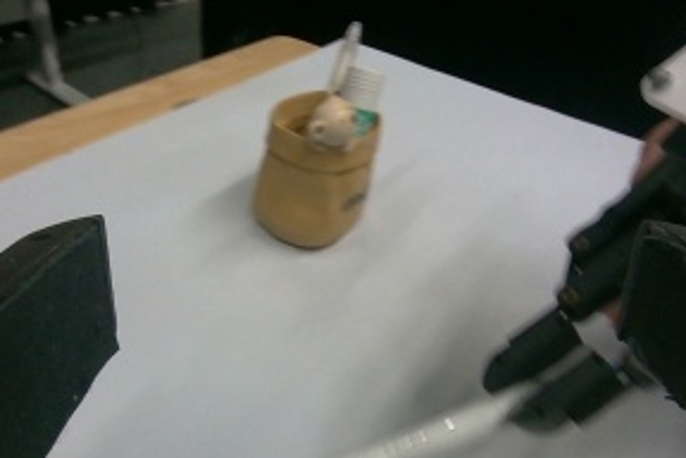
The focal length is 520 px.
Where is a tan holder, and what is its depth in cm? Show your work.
Location: (310, 189)
Endpoints: (264, 158), (367, 181)
Apparent span = sqrt((367 - 264)^2 + (181 - 158)^2) = 106 px
True span ≈ 6.7 cm
Distance = focal length * true span / apparent span = 520 * 6.7 / 106 = 32.9 cm
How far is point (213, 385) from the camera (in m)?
0.256
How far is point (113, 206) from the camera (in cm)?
35.7
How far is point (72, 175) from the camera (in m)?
0.379
